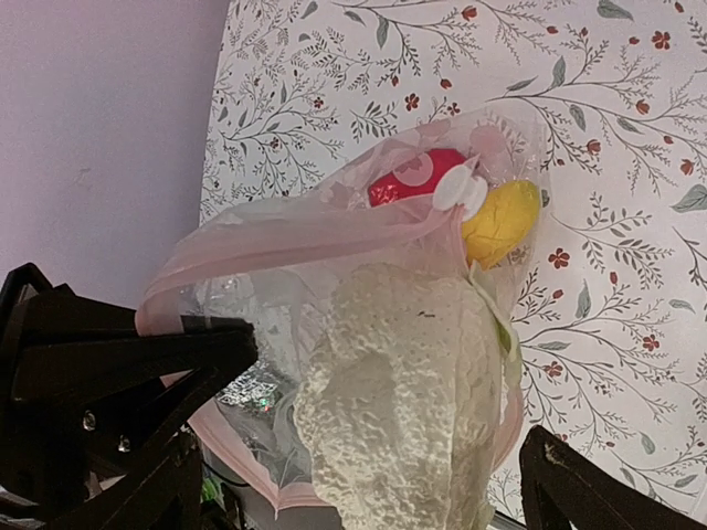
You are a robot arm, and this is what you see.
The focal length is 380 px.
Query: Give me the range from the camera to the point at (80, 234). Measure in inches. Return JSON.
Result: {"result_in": 20.0}
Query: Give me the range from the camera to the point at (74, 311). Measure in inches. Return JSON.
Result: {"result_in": 3.9}
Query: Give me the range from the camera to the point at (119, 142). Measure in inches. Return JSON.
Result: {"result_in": 20.3}
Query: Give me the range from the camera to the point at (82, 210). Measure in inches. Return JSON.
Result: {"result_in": 19.7}
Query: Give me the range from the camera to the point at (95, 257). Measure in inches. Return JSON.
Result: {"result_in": 21.2}
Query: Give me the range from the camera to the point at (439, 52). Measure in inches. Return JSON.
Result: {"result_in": 12.2}
